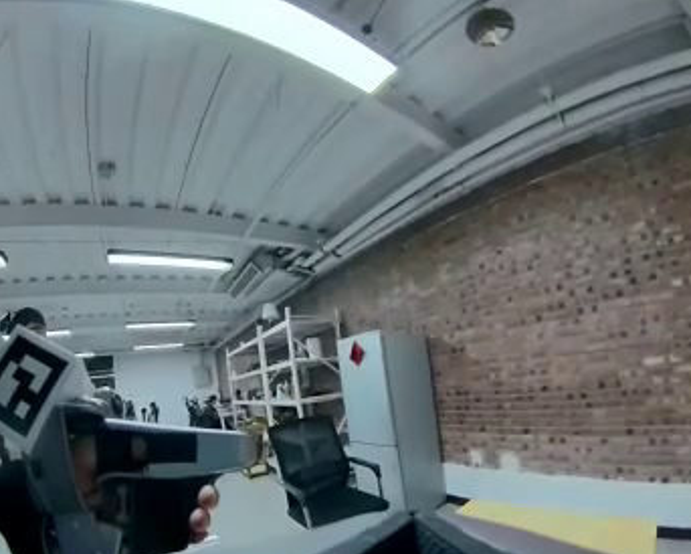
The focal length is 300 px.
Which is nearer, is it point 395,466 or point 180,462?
point 180,462

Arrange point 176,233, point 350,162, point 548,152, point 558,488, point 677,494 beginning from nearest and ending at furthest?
point 677,494 → point 558,488 → point 548,152 → point 350,162 → point 176,233

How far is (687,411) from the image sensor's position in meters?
0.81

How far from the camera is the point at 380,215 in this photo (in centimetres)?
247.2

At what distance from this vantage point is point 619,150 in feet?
4.40

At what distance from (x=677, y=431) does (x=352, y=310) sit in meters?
2.90

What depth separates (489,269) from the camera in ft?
6.45

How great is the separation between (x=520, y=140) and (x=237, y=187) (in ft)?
6.83

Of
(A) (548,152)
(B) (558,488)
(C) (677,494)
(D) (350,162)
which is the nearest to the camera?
(C) (677,494)

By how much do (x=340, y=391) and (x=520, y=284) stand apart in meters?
2.26

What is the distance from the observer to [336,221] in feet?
10.72

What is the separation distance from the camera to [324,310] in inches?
145.88

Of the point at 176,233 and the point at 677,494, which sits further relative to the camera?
the point at 176,233

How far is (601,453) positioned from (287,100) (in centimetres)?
275.9

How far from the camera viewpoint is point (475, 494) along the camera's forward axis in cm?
171.7

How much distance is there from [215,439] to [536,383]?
193.4 centimetres

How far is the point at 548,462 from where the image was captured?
136.0cm

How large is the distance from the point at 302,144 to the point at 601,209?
1954 mm

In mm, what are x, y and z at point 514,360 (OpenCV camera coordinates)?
(1084, 509, 1705)

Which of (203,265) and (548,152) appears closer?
(548,152)

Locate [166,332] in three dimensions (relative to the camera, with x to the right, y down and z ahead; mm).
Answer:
(-3076, 798, 5019)

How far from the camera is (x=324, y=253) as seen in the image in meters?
3.04

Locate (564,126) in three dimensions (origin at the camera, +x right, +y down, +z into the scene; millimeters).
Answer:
(1131, -914, 1404)
